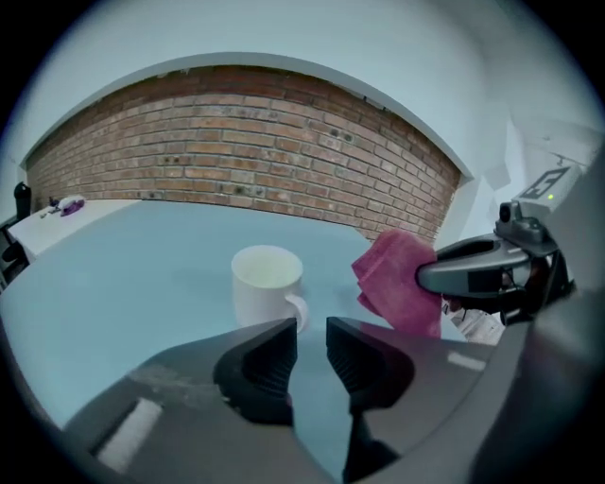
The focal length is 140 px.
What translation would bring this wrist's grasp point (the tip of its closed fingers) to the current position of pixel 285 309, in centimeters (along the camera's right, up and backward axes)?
(-2.9, -1.4, -3.3)

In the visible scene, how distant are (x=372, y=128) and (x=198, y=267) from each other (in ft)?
2.860

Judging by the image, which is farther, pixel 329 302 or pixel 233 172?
pixel 233 172

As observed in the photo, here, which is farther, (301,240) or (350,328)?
(301,240)

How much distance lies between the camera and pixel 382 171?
653 millimetres

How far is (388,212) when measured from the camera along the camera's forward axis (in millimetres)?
774

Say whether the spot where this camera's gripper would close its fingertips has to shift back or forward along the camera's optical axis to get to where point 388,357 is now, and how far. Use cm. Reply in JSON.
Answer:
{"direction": "back", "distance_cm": 6.5}

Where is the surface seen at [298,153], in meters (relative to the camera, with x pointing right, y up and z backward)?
(-0.036, 0.407, -0.561)

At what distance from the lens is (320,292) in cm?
26.1

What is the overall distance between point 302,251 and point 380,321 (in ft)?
0.820

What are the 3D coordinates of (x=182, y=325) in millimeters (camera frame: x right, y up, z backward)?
(-159, -103, -136)

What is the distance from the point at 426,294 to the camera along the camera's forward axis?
0.385 feet

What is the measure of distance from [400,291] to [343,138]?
694 millimetres

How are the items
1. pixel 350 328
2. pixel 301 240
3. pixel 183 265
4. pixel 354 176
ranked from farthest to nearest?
pixel 354 176, pixel 301 240, pixel 183 265, pixel 350 328

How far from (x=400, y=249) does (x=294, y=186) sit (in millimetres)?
588

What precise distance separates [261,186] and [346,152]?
16.81 inches

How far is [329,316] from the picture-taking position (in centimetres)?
21.5

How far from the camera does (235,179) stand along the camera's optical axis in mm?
562

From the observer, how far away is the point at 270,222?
1.756 feet

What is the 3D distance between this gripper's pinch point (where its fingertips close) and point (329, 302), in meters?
0.146

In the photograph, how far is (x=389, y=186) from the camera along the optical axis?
0.699m

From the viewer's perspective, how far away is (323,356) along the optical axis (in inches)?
6.02

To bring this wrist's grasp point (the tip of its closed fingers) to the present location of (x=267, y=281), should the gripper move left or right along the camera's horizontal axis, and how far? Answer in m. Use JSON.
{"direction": "left", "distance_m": 0.044}

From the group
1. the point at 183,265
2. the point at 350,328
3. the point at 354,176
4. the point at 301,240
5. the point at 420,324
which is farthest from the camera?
the point at 354,176

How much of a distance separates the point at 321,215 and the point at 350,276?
450mm

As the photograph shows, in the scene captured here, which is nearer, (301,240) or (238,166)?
(301,240)

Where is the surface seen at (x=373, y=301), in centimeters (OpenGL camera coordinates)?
(7.2, -5.9, -13.9)
